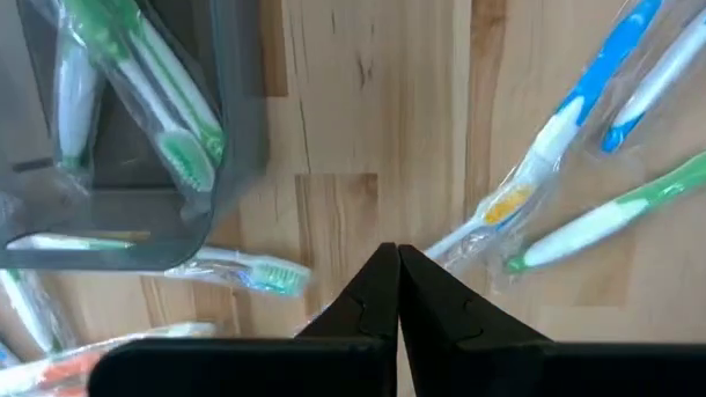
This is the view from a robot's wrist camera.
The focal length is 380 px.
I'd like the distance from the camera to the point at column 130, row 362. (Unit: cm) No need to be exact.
About 3 cm
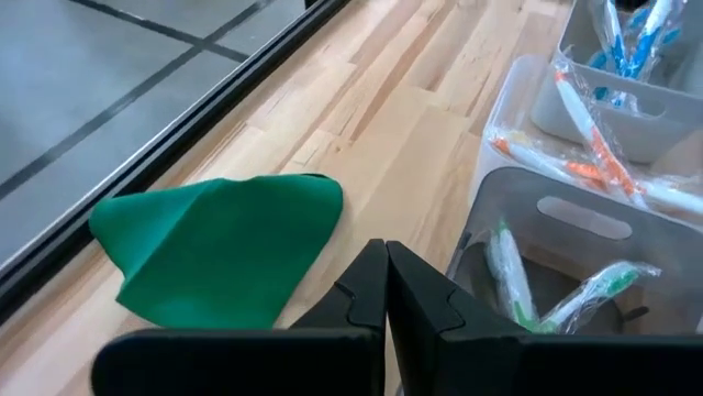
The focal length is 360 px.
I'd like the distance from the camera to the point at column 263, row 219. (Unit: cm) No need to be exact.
About 26 cm
